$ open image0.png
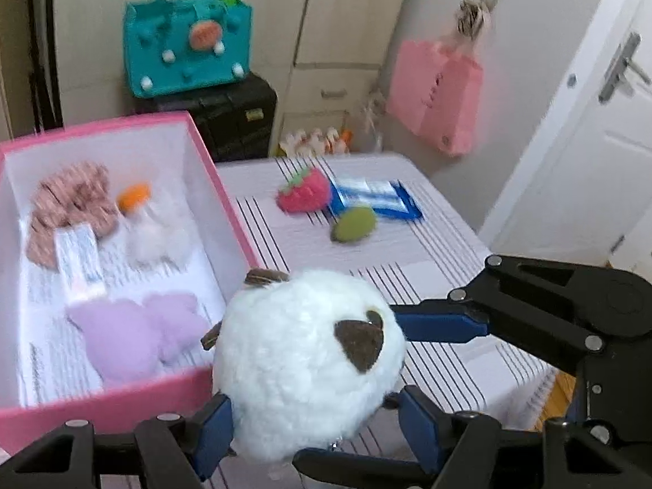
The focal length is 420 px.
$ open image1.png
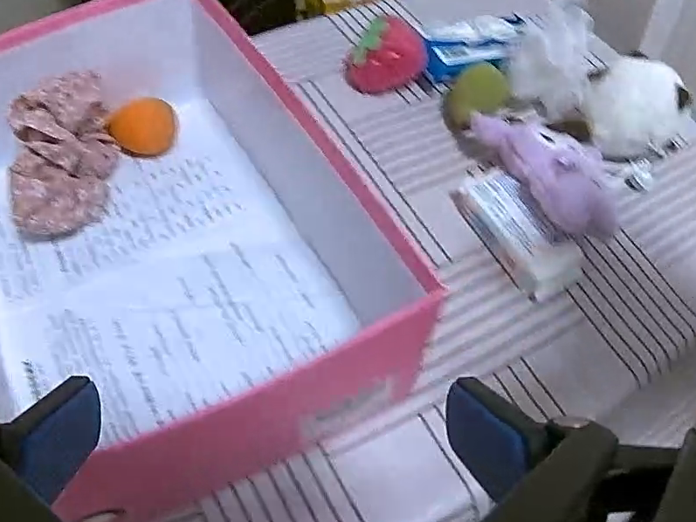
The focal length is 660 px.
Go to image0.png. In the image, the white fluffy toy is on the left.
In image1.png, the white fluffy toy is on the right.
